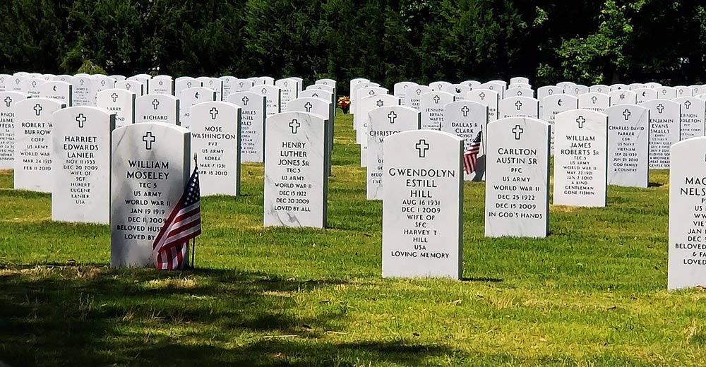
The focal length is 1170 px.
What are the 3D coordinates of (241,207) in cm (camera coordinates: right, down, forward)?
(-142, 31, 1487)

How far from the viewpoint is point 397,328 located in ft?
25.5

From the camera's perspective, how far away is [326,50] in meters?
40.7

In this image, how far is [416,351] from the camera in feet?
23.4

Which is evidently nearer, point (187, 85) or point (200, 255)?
point (200, 255)

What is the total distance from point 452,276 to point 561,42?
3120 centimetres

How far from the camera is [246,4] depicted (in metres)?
41.8

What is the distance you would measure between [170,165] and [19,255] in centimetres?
216

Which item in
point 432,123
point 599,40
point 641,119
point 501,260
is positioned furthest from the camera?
point 599,40

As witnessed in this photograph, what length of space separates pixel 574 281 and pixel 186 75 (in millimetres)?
31579

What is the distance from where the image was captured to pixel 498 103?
73.2 feet

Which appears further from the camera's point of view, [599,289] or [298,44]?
[298,44]

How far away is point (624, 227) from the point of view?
14.2 meters

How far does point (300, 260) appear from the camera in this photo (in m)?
11.2

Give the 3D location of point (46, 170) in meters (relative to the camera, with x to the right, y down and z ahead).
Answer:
(-4.15, -0.18, 15.82)

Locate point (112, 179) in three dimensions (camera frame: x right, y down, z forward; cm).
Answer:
(-206, -3, 1001)

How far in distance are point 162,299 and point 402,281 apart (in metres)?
2.26

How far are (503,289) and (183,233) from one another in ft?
8.69

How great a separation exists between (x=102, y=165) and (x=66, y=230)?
807 millimetres

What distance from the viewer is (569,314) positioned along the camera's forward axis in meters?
8.36

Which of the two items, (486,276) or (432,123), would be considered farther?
(432,123)

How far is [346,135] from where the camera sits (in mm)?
26344

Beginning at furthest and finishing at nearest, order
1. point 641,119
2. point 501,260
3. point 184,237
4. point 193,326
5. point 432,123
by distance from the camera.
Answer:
point 432,123 > point 641,119 > point 501,260 > point 184,237 > point 193,326
